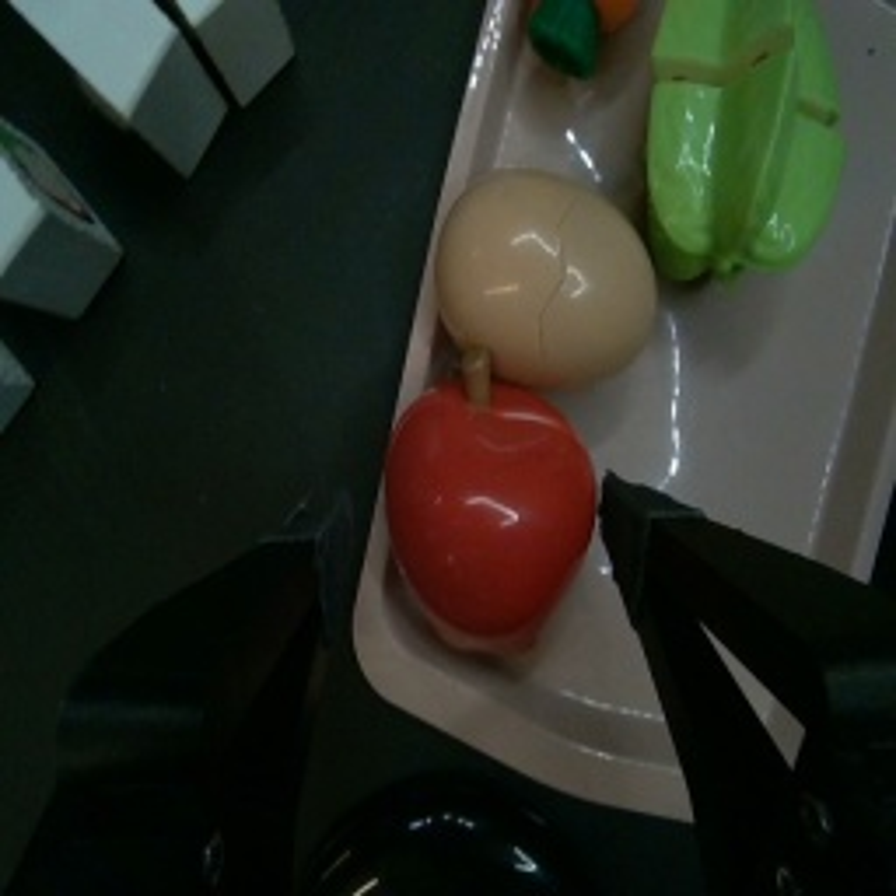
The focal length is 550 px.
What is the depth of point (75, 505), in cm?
18.1
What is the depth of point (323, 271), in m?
0.180
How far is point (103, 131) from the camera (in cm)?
17.9
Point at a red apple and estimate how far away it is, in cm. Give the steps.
Pixel: (491, 512)
Endpoints: (390, 516), (593, 516)
Apparent size = 593 - 390 = 203 px
Physical size ~ 5.1 cm
Depth = focal length * physical size / apparent size = 550 * 5.1 / 203 = 13.8 cm
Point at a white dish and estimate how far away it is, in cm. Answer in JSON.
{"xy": [764, 407], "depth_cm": 18.1}
